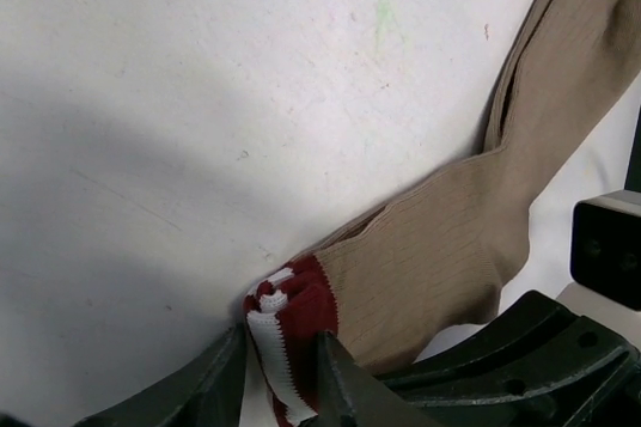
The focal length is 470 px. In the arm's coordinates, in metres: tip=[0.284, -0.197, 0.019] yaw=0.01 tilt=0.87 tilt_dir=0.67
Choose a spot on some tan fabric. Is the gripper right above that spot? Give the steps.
Tan fabric: at (414, 268)
Where the gripper would land: (278, 338)
Gap right in the picture ≈ 0.077 m
Gap up in the picture ≈ 0.003 m
Picture right, in the arm's axes = (cos(yaw), sin(yaw)) = (cos(0.01), sin(0.01)) = (1.000, 0.010)
Picture up, in the arm's axes = (-sin(yaw), cos(yaw)) = (-0.010, 1.000)
Move = gap right × picture right + gap up × picture up = 0.077 × (1.000, 0.010) + 0.003 × (-0.010, 1.000) = (0.077, 0.004) m
New position = tip + move = (0.284, -0.197) + (0.077, 0.004) = (0.361, -0.193) m
Length of the move = √(0.077² + 0.004²) = 0.077 m
Lined up (within 0.02 m)? 0.077 ≥ 0.02, so no
